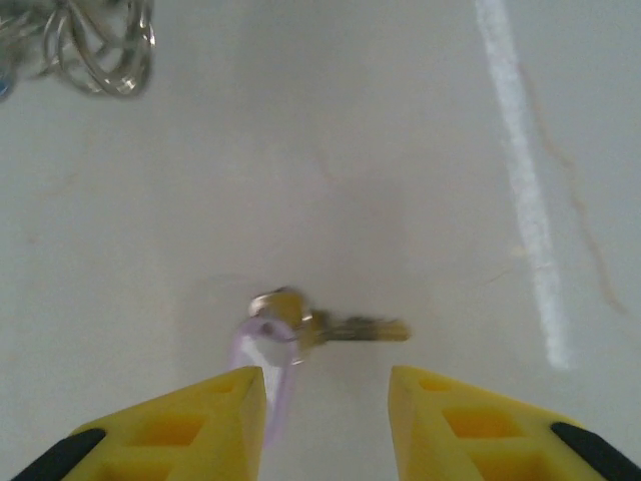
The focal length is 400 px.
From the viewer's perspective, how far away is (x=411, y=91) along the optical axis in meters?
0.123

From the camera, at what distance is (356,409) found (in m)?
0.132

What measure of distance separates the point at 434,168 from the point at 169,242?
9.1 centimetres

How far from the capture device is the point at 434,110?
123mm

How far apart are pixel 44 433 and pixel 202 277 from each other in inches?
3.39

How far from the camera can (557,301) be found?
12.4 cm

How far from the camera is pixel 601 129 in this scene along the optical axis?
0.390ft

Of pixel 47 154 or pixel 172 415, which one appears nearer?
pixel 172 415

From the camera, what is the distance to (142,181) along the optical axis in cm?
13.3

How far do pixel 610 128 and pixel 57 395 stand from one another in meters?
0.207

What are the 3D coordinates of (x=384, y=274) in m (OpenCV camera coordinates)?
(0.021, 0.011, 0.128)

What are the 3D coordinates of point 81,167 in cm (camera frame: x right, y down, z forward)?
(-8.3, -2.5, 13.5)

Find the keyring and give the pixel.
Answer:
(95, 45)

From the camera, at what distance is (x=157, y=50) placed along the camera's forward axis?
0.129 metres

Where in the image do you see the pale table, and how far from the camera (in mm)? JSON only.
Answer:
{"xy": [351, 150], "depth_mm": 126}

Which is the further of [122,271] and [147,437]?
[122,271]

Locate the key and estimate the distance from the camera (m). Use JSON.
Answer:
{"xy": [321, 323], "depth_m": 0.131}

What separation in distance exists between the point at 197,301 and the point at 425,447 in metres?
0.093

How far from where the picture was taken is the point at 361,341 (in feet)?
0.429

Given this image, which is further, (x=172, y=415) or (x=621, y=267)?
(x=621, y=267)
